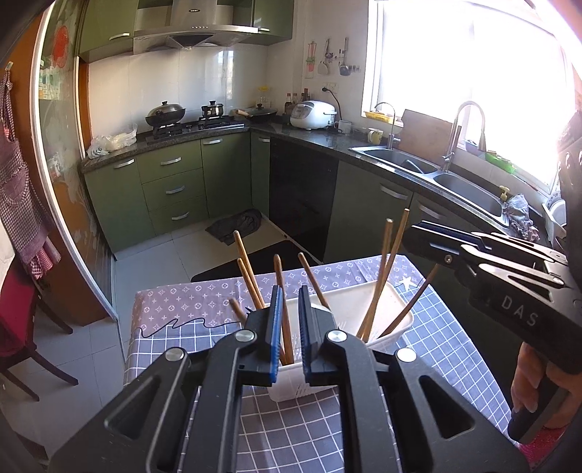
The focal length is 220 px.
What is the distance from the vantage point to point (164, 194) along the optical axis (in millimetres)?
1415

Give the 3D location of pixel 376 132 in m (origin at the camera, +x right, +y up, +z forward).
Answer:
(0.540, 0.652, 1.201)

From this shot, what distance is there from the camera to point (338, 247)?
124.1cm

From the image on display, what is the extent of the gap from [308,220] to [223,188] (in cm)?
77.3

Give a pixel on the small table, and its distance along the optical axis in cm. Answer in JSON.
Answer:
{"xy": [291, 429], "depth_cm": 20.9}

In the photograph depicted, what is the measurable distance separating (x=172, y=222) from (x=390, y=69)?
1.98 meters

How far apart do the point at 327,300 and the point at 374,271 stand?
0.29m

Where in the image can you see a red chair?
(18,328)

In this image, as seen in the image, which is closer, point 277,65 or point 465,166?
point 465,166

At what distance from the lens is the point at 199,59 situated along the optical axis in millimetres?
1388

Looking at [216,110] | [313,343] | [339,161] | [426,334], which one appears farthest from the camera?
[216,110]

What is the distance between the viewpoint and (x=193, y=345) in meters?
0.30

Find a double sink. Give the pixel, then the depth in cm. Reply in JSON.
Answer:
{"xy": [437, 175], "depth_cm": 84.3}

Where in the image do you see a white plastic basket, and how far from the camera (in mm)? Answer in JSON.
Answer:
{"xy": [367, 302], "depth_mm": 228}

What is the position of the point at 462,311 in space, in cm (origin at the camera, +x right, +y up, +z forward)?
(70.7, -29.9, 67.5)

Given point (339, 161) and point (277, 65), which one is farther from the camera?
point (277, 65)

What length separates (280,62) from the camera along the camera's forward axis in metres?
1.64

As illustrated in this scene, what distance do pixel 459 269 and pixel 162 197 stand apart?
1.70m

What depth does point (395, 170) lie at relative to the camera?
0.81 meters

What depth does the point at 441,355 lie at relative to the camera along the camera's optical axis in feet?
0.93

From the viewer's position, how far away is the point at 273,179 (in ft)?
5.05
